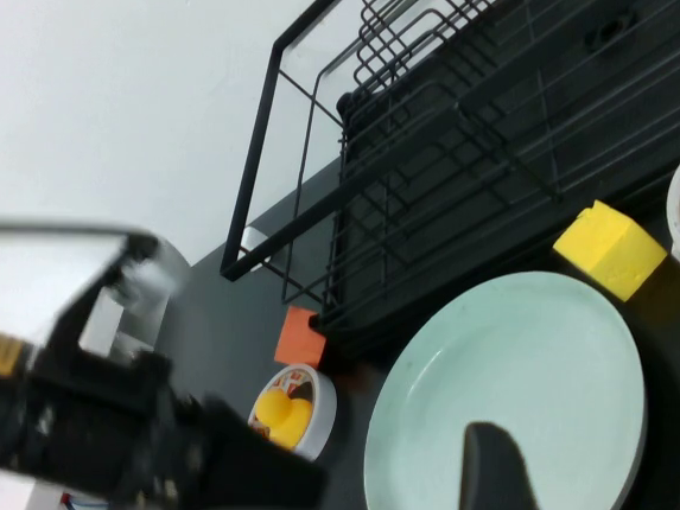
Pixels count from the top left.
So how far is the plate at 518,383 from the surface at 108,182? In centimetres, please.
61.7cm
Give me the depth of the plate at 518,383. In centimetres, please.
42.8cm
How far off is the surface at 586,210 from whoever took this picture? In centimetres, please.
42.7cm
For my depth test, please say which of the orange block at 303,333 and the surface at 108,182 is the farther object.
the surface at 108,182
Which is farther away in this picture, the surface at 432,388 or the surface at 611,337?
the surface at 432,388
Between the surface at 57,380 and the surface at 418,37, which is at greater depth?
the surface at 418,37
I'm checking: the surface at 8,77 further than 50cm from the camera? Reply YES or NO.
YES
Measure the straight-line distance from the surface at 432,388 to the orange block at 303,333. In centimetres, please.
14.5cm
